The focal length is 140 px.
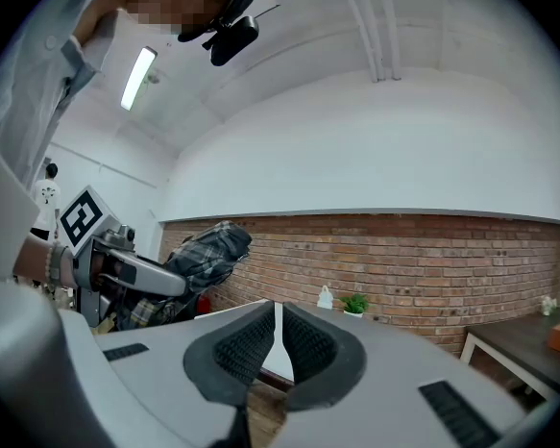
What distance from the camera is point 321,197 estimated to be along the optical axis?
0.959 m

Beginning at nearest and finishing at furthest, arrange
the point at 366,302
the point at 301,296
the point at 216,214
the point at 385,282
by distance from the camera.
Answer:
the point at 366,302 → the point at 385,282 → the point at 301,296 → the point at 216,214

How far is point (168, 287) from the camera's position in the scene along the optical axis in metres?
0.136

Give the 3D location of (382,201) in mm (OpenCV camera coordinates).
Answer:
(608, -137, 759)

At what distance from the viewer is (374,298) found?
0.757 metres

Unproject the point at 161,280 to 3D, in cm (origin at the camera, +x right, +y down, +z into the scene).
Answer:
(-13.4, 6.3, 13.1)

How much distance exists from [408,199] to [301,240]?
0.773 metres

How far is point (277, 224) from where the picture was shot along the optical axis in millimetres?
1260

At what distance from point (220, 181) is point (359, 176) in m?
1.459

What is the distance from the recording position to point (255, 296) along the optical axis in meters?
1.182

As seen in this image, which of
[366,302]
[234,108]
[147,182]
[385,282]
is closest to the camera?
[366,302]

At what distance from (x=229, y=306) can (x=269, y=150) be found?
1608mm

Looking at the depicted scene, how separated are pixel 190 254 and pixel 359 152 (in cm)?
112.8

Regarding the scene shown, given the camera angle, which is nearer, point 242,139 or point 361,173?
point 361,173

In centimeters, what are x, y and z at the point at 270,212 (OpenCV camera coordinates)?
(-7.7, -8.9, 116.4)

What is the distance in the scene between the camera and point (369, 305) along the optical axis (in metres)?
0.759

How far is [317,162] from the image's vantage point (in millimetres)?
1036

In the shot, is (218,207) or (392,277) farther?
(218,207)

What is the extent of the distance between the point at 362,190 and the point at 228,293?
149.3cm

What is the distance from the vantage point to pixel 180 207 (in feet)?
6.864

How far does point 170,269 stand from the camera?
156 mm

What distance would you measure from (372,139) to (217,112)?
2421 mm

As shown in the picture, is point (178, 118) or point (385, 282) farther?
point (178, 118)
